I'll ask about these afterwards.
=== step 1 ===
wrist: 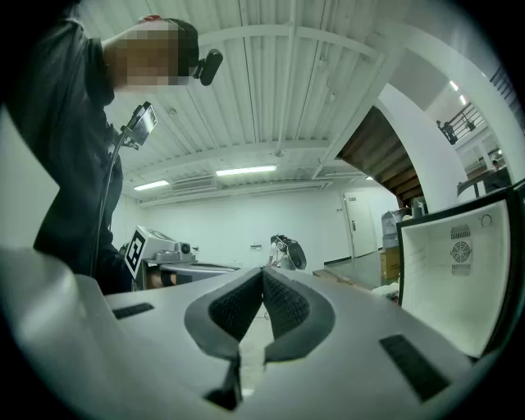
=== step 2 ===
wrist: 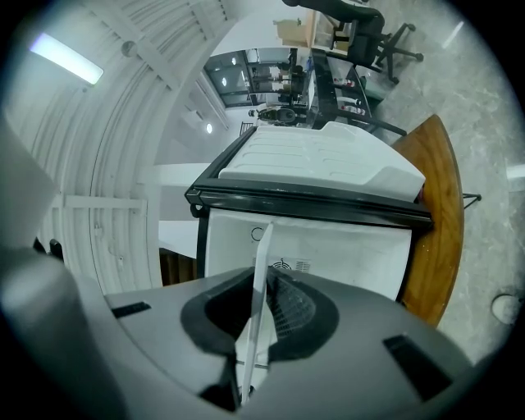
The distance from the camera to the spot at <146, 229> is 1.30 m.
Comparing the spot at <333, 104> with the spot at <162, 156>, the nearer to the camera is the spot at <333, 104>.
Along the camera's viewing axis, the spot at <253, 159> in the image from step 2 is 0.24 m out.
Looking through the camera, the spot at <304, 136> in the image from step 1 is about 2.08 m away.
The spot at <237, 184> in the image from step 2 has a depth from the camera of 0.19 m.
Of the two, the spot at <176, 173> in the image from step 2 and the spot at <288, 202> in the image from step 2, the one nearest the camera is the spot at <288, 202> in the image from step 2.
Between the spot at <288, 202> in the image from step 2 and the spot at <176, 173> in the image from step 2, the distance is 1.45 m.
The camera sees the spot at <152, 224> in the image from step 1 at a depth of 3.66 m.
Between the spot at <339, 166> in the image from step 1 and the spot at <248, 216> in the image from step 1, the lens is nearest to the spot at <339, 166> in the image from step 1.
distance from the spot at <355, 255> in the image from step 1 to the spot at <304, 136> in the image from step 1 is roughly 3.55 m
